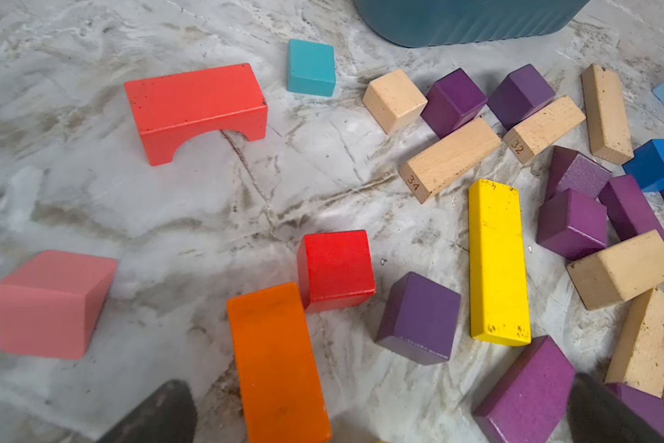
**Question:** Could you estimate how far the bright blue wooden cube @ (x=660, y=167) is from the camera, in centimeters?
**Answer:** 28 centimeters

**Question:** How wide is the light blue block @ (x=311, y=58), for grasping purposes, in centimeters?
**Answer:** 3 centimeters

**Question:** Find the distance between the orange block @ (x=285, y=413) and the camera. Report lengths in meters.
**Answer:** 0.14 meters

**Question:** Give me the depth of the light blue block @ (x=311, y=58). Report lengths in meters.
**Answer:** 0.23 meters

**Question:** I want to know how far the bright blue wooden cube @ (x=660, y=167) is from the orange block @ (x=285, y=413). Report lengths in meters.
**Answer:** 0.29 meters

